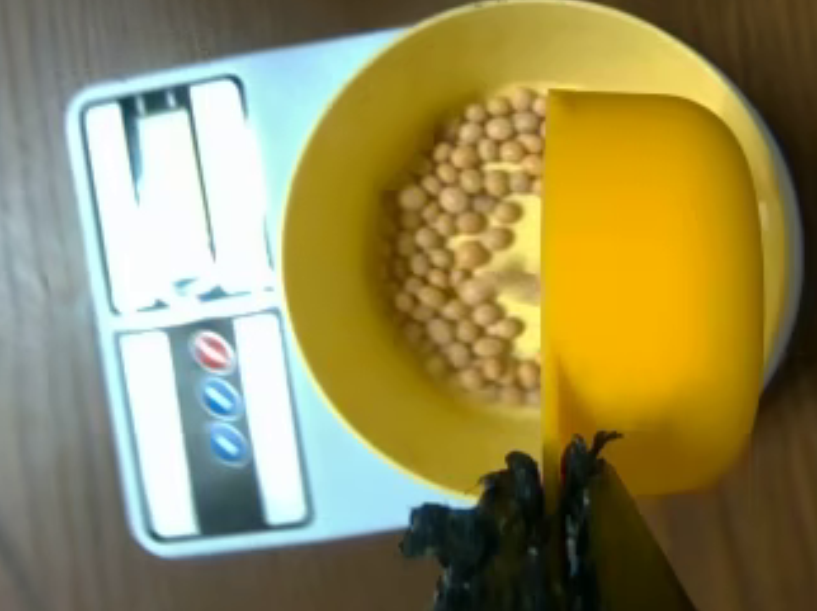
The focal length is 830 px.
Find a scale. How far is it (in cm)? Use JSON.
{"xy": [249, 472], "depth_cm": 25.4}
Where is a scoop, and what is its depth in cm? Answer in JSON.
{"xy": [650, 219], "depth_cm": 11.6}
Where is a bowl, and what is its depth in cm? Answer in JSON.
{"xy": [493, 46], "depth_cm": 20.5}
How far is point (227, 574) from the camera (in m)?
0.274
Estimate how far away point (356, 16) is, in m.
0.273
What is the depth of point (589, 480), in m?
0.085
